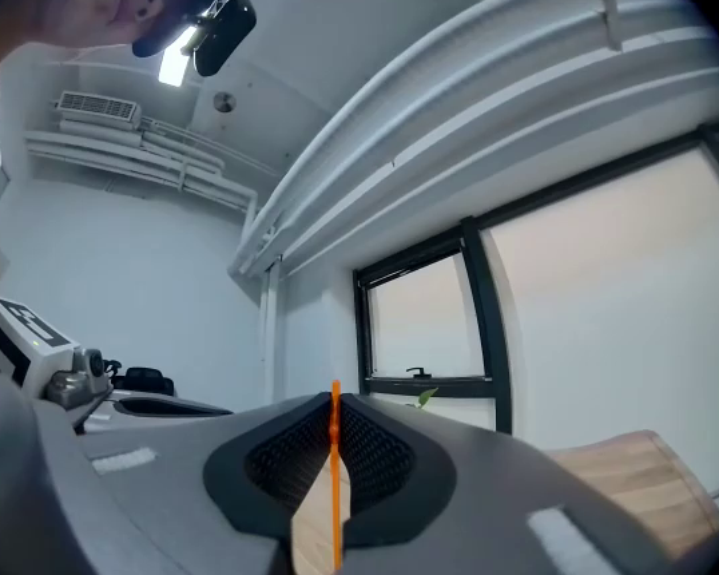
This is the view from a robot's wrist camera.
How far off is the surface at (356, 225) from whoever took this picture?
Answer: 4.4 ft
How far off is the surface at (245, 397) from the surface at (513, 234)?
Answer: 7.8 ft
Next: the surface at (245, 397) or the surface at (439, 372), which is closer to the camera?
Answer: The surface at (439, 372)
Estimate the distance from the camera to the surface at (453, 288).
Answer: 3.6 ft
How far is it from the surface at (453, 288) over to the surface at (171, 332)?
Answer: 7.1 ft
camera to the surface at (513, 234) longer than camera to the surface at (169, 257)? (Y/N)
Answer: N
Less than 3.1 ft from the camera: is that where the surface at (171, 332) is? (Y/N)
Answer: N
